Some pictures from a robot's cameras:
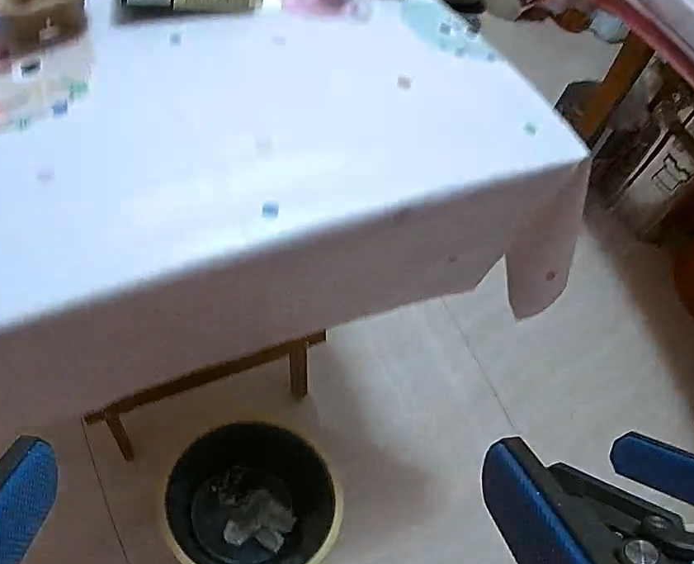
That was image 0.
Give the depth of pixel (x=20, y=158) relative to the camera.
around 0.292 m
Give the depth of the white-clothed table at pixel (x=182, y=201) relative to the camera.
around 0.301 m
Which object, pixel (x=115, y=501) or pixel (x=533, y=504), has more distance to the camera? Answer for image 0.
pixel (x=115, y=501)
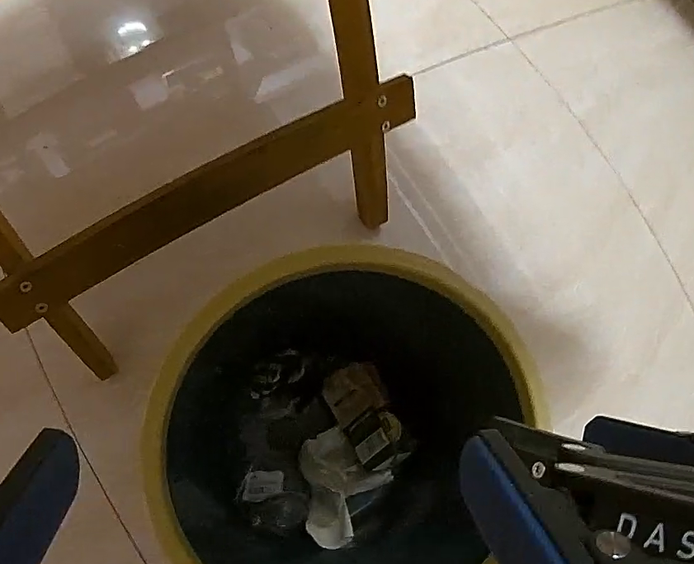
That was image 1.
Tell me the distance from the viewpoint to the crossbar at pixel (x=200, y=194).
around 0.385 m
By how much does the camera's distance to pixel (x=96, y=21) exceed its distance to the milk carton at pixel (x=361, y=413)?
around 0.121 m
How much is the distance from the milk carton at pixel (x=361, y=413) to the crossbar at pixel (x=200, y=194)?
around 0.244 m
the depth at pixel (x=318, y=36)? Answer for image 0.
around 0.427 m
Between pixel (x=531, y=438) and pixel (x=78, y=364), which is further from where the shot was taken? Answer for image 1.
pixel (x=78, y=364)
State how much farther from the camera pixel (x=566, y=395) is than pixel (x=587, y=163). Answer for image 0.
around 0.632 m
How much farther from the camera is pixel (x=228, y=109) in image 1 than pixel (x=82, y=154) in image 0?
0.277 m
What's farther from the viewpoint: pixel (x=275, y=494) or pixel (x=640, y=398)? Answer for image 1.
pixel (x=640, y=398)
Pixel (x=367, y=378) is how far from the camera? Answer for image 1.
around 0.477 m
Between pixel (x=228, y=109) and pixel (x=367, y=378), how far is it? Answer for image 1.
around 0.356 m
